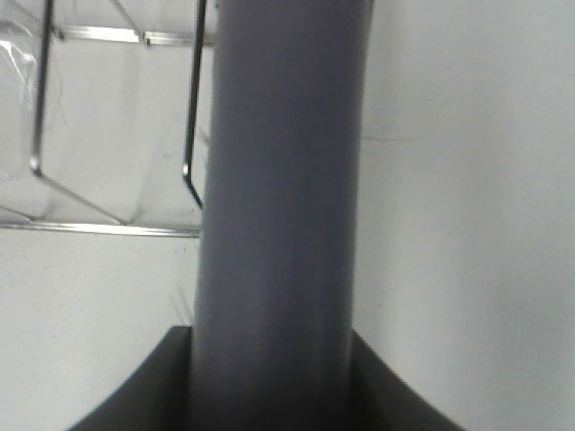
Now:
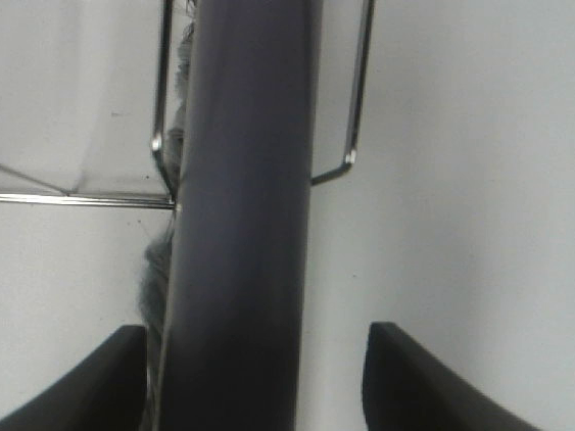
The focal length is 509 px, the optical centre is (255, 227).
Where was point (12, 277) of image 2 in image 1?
[77, 296]
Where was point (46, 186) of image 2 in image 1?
[108, 215]
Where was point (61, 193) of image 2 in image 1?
[120, 223]
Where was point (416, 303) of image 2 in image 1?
[446, 332]
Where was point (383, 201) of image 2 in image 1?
[411, 233]
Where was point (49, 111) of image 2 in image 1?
[112, 154]
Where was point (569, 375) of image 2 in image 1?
out of view
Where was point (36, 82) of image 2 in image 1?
[102, 129]
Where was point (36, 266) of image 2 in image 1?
[96, 287]
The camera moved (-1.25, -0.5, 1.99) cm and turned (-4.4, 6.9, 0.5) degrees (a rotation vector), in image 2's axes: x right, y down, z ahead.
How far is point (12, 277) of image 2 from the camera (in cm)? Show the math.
Match in image 1: (77, 296)
Lens distortion: small
With the camera's turn undone = (77, 296) rotated by (4.4, -6.9, -0.5) degrees = (7, 261)
Disparity in y = 261 - 277 = -16 px
Pixels from centre = 261 - 227 = 34 px
Depth = (focal length · move down - pixels from centre · move ahead) / disparity = (509 · (-0.5) - 34 · 1.99) / (-16) = (-254.5 - 67.66) / (-16) = -322.16 / (-16) = 20.1 cm
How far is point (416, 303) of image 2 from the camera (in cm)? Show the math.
Match in image 1: (446, 332)
Lens distortion: small
With the camera's turn undone = (446, 332) rotated by (4.4, -6.9, -0.5) degrees = (378, 287)
Disparity in x = 378 - 416 = -38 px
Pixels from centre = 378 - 255 = 123 px
Depth = (focal length · move right - pixels from centre · move ahead) / disparity = (509 · (-1.25) - 123 · 1.99) / (-38) = (-636.25 - 244.77) / (-38) = -881.02 / (-38) = 23.2 cm
